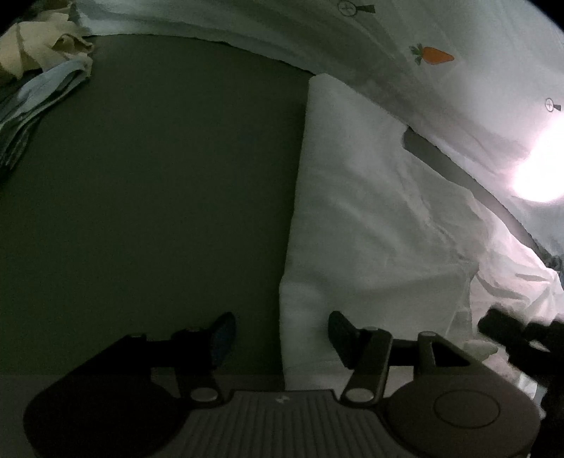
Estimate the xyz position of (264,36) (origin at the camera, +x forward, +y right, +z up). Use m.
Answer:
(0.292, -0.034, 0.332)

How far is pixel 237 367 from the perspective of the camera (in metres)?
0.149

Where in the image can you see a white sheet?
(458, 81)

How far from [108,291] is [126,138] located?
13.7cm

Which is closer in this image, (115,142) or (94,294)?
(94,294)

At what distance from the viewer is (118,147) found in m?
0.175

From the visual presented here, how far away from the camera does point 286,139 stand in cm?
24.8

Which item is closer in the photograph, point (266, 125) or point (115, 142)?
point (115, 142)

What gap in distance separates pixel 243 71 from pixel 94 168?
0.235 meters

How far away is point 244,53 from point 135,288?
1.223ft

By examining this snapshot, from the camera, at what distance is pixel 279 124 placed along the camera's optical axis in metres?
0.255

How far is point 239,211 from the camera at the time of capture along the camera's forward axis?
19.5 cm

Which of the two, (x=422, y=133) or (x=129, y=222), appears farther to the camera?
(x=422, y=133)

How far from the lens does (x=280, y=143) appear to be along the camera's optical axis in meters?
0.242

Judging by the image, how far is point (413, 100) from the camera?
335 millimetres

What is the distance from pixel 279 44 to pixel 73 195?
351 mm

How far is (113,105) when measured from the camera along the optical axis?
0.621ft

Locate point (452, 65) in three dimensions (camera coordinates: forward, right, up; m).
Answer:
(0.252, 0.247, 0.285)

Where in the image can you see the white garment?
(370, 218)
